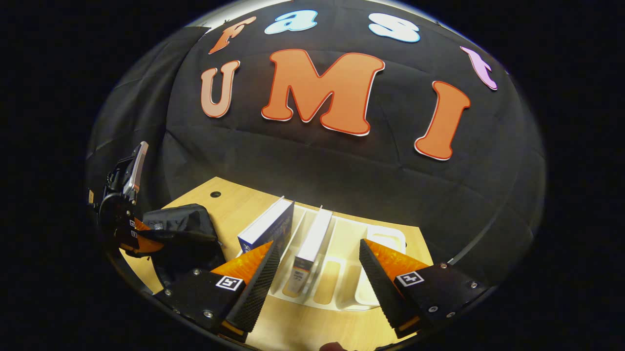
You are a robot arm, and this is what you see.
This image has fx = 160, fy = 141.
**Question:** what is distance of the rack seen at [342, 273] to the camera
Write numbers in words.
**Answer:** Thirty-eight centimetres

**Question:** Are the camera and the grey book seen at [312, 241] more than 50 centimetres apart? True or false?
**Answer:** False

**Question:** Estimate the true distance between the blue book seen at [269, 224] and the dark wall seen at [342, 171]. Write numbers in words.
**Answer:** Thirty-seven centimetres

**Question:** depth of the blue book seen at [269, 224]
Write numbers in words.
**Answer:** Twenty-six centimetres

